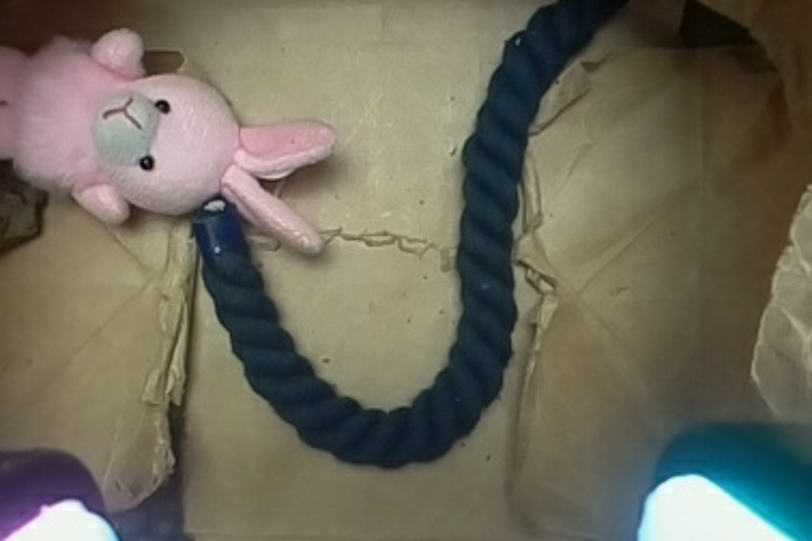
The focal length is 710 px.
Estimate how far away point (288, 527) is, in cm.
21.7
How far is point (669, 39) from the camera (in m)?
0.209
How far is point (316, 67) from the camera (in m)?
0.220
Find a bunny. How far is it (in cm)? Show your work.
Pixel: (91, 127)
Opposite edges: (107, 222), (177, 75)
Size in pixels = sqrt((177 - 107)^2 + (222 - 75)^2) = 163 px
True size ≈ 4.7 cm
Distance from the camera = focal length * true size / size in pixels = 710 * 4.7 / 163 = 20.5 cm
